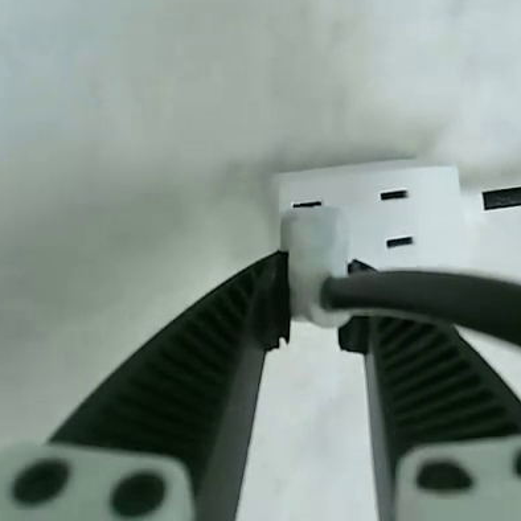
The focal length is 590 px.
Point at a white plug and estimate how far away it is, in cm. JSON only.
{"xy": [310, 258], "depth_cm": 12.0}
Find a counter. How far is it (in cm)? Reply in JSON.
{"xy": [107, 58], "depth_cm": 15.8}
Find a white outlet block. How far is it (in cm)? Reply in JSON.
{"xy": [425, 218], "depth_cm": 14.7}
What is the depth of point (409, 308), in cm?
8.4
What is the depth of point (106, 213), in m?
0.157
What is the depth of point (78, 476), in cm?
7.2
